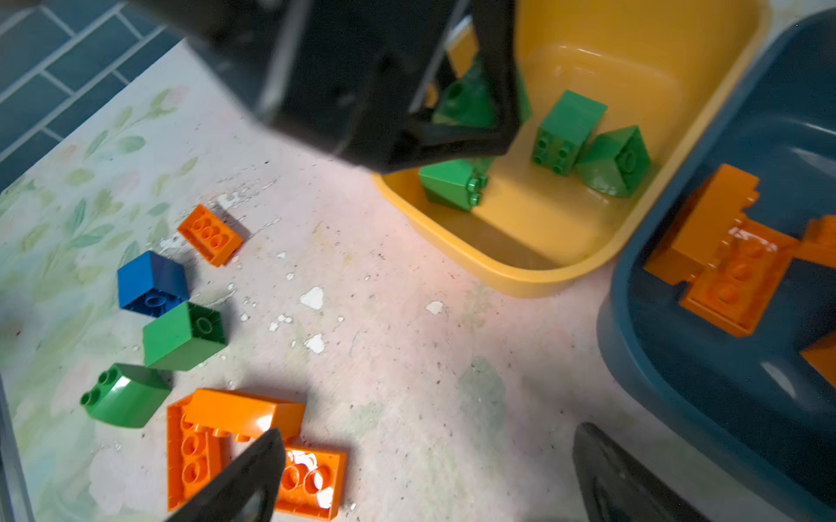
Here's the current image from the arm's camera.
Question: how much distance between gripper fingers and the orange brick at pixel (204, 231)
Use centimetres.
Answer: 28.7

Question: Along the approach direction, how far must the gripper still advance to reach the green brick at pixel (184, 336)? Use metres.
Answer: 0.111

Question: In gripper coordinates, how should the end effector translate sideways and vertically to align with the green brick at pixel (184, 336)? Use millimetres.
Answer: left: 172, down: 46

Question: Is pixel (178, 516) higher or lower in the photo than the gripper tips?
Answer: Lower.

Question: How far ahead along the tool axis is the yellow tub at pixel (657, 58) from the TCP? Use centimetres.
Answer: 21.9

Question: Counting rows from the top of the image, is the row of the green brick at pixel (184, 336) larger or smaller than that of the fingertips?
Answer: Smaller.

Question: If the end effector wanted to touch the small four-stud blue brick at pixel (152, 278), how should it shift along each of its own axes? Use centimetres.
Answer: left: 22.1, down: 2.4, forward: 15.4

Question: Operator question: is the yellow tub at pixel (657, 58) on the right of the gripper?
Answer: Yes.

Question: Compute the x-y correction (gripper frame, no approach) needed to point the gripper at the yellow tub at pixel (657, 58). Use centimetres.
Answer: right: 18.9, up: 12.5

